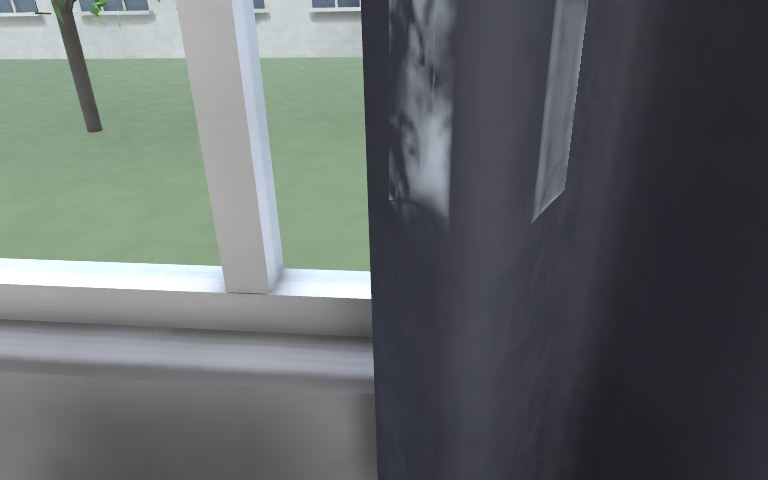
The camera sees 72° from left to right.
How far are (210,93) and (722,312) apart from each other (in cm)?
43.6

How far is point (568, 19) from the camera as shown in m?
0.224

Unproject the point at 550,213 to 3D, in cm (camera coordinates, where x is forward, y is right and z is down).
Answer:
(27.3, 8.6, -1.4)

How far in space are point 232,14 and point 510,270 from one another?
14.00 inches

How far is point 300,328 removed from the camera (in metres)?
0.593

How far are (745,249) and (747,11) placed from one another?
10.9 cm

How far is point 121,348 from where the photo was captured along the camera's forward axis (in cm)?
57.7

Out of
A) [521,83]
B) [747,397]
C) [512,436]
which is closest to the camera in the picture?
[521,83]

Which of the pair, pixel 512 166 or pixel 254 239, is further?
pixel 254 239

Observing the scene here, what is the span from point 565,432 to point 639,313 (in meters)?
0.134

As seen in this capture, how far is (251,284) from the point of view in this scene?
0.576 metres

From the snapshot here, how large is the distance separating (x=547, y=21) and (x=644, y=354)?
22.4 centimetres

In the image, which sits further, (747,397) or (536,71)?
(747,397)

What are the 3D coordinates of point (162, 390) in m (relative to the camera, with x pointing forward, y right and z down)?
(0.533, -0.224, 0.153)

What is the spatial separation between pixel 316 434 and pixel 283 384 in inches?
2.59

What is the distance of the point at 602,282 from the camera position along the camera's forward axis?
34.4cm

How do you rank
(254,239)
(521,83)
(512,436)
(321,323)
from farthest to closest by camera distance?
(321,323)
(254,239)
(512,436)
(521,83)

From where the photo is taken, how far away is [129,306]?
60.4 centimetres

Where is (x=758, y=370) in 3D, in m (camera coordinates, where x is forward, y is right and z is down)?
(0.261, 0.186, 0.065)

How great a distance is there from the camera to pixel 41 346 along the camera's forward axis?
58.3cm

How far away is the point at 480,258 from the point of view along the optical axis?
8.89 inches

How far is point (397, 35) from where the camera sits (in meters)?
0.232
